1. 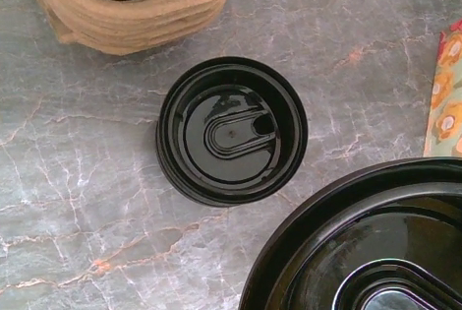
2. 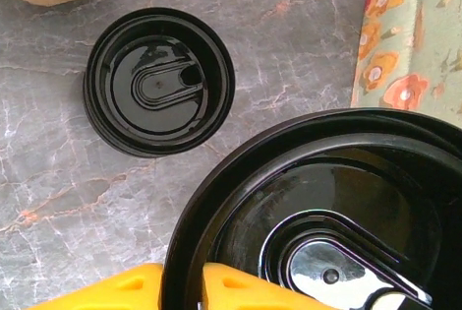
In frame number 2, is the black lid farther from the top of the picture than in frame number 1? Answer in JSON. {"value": "no"}
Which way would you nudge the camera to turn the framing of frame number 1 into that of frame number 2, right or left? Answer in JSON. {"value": "right"}
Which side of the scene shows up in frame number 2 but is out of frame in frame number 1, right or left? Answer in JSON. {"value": "right"}
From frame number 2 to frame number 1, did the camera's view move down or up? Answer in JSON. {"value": "up"}
